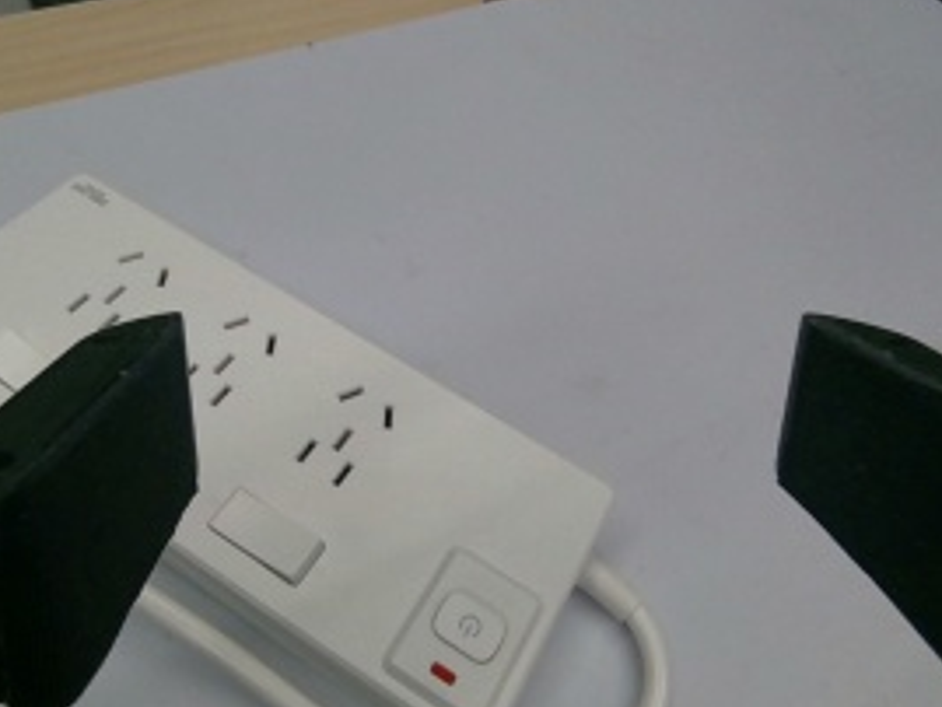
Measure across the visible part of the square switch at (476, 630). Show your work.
Actual size ≈ 1.8 cm
Endpoints: (440, 606), (498, 644)
Apparent size = √((498 - 440)² + (644 - 606)²) = 69 px
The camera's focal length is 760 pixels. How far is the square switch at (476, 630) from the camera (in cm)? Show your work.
Distance from the camera = focal length × actual size / apparent size = 760 × 1.8 / 69 = 19.8 cm
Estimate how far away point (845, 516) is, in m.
0.089
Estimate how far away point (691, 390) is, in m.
0.281
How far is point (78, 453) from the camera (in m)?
0.075
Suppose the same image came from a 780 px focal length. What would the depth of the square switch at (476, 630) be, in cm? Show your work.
Distance from the camera = focal length × actual size / apparent size = 780 × 1.8 / 69 = 20.3 cm
